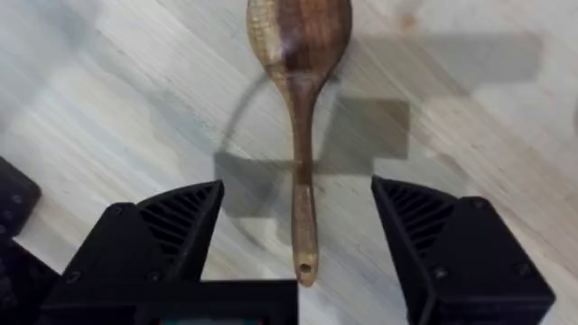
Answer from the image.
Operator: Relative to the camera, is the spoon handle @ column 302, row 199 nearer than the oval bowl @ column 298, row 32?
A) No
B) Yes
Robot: A) No
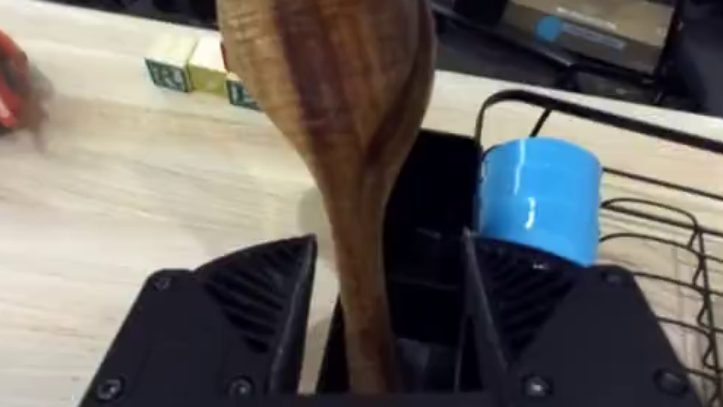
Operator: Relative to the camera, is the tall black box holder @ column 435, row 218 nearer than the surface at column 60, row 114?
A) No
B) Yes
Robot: B) Yes
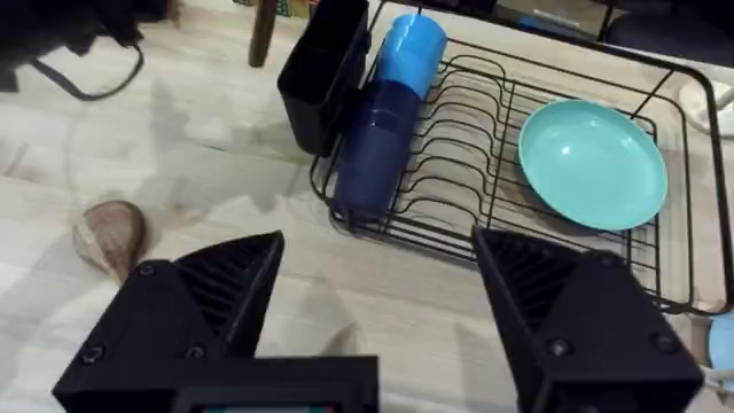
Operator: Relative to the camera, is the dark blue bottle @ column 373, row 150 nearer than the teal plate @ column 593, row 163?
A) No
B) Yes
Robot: B) Yes
